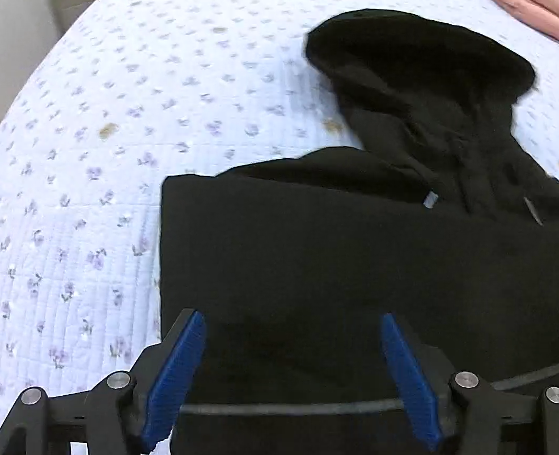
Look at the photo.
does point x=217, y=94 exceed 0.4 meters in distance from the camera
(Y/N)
N.
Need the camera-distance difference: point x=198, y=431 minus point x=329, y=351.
-0.027 meters.
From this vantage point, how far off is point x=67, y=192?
0.244 meters.
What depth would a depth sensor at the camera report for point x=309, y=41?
0.274 meters.
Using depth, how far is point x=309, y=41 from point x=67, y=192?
0.261 meters.
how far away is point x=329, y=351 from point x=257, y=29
0.411 meters.
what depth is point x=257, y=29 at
0.391 meters.
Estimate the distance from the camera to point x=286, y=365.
0.167 meters.
